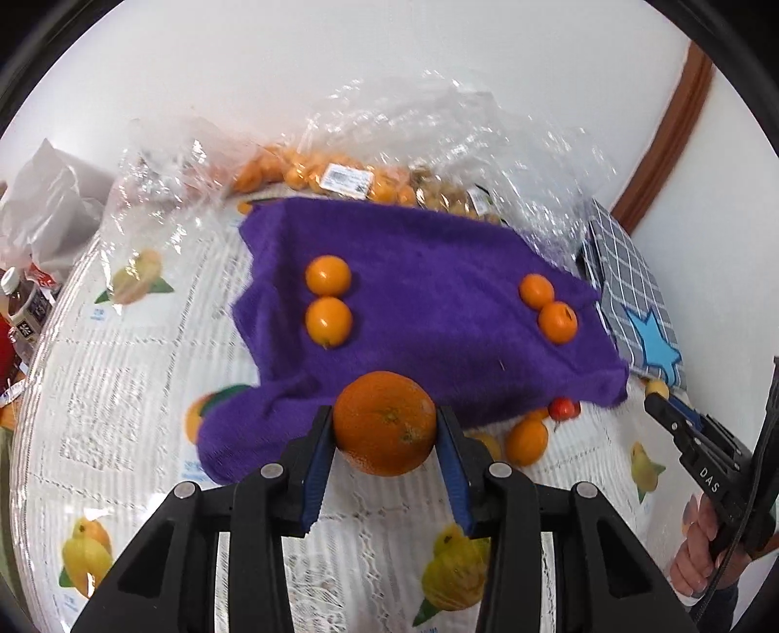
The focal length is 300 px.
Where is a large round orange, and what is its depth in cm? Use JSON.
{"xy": [382, 416], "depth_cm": 10.1}
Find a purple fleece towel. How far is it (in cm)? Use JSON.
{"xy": [436, 306], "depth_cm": 26.0}
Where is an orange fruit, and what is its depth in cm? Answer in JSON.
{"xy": [558, 324], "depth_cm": 25.4}
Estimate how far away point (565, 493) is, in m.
0.067
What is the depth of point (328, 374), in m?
0.197
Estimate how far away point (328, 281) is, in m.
0.218
